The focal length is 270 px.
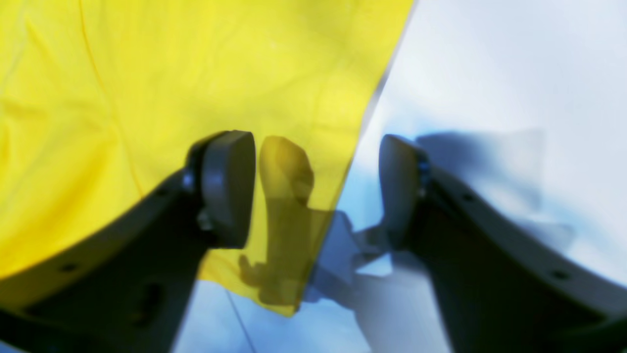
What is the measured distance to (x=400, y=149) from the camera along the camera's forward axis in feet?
0.29

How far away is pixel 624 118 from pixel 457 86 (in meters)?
0.05

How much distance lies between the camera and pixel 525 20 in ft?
0.29

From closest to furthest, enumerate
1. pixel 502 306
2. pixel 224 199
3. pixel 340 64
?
pixel 502 306
pixel 224 199
pixel 340 64

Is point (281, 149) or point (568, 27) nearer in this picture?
point (568, 27)

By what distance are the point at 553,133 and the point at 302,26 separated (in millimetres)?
103

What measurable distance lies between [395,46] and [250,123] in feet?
0.24

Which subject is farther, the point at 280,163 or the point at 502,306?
the point at 280,163

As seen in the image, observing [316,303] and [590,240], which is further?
[316,303]

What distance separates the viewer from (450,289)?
73mm

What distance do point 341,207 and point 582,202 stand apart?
0.09 metres

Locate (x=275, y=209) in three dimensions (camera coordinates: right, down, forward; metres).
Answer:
(-0.020, 0.016, 0.135)

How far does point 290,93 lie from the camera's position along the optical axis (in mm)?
122

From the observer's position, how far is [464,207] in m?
0.07

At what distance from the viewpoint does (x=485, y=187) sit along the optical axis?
0.10 m

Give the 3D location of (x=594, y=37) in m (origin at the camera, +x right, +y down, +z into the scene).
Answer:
(0.090, -0.044, 0.084)

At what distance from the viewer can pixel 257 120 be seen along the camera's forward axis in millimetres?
130

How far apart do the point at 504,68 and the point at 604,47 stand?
28 millimetres

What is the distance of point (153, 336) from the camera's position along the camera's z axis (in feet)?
0.22

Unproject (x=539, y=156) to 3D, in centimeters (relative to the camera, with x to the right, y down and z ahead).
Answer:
(8.0, -0.7, 9.5)

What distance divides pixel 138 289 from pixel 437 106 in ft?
0.36

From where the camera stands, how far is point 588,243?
96 mm

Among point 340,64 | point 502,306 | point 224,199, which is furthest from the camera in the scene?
point 340,64
